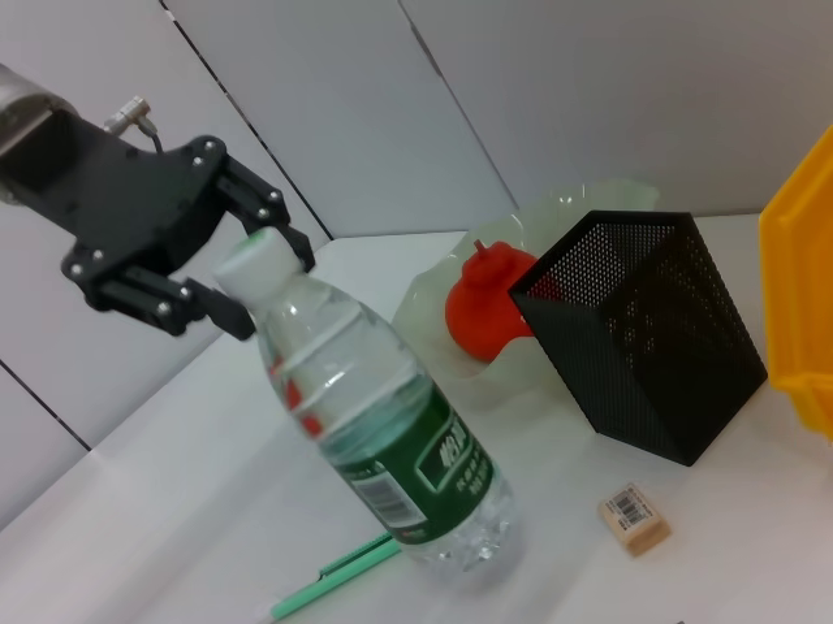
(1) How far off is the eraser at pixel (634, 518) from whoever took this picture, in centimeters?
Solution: Roughly 38.3 cm from the viewpoint.
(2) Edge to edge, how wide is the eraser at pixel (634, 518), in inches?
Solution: My estimate is 0.9 in.
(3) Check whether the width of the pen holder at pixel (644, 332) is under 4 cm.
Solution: no
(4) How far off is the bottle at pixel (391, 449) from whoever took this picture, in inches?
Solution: Its depth is about 13.8 in.
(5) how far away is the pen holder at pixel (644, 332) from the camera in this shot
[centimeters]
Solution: That's 37.7 cm.
